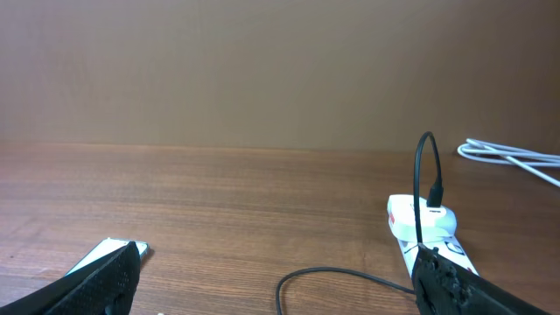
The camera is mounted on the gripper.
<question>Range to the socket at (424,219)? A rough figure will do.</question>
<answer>32 cm</answer>
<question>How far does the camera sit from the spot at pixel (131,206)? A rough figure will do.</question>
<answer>45 cm</answer>
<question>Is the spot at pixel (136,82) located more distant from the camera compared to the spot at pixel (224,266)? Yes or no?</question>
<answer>yes</answer>
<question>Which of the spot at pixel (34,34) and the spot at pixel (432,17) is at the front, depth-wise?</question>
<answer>the spot at pixel (432,17)</answer>
